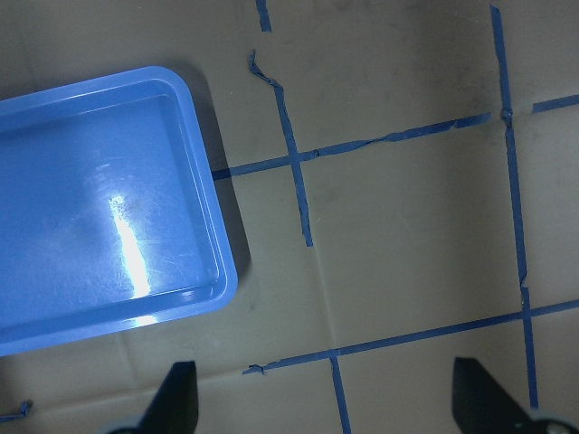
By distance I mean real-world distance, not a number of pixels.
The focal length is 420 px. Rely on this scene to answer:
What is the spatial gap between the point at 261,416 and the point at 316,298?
0.560 feet

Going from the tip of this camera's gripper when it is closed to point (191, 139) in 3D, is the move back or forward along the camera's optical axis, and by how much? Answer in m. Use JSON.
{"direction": "forward", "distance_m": 0.268}

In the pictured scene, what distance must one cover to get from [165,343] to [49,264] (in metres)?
0.161

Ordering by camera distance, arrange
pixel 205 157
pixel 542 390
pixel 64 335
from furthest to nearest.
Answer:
pixel 542 390
pixel 64 335
pixel 205 157

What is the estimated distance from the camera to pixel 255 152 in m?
0.461

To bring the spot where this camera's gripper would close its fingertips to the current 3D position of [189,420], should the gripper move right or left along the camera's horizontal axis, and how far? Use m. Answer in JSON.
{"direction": "left", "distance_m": 0.045}

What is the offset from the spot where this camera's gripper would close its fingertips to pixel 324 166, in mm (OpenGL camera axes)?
(22, 113, -306)

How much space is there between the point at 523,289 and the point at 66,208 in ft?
1.767

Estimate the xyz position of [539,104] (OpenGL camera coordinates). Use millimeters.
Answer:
(268, 120, -457)

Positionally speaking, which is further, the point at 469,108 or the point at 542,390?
the point at 542,390

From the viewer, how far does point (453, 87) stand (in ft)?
1.481

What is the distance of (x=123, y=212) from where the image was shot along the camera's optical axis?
47.0 cm

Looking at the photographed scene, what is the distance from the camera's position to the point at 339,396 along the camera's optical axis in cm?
52.2

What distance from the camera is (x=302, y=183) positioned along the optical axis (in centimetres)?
46.8

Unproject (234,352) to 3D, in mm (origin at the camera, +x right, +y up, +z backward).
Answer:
(-73, -167, -507)

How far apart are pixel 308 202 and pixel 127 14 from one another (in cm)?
27.3

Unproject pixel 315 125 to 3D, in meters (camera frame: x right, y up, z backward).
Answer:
(0.022, 0.097, -0.456)

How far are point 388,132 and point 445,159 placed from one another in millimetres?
72

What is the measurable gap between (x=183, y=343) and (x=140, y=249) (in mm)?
125

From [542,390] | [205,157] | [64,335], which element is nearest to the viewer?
[205,157]

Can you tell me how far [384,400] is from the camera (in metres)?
0.524

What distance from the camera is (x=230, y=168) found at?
1.519ft

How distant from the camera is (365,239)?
48.2 cm

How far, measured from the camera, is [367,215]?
0.477 meters

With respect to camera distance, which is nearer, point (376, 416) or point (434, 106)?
point (434, 106)

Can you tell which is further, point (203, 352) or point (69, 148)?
point (203, 352)

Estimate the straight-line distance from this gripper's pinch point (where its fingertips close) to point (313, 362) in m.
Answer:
0.372
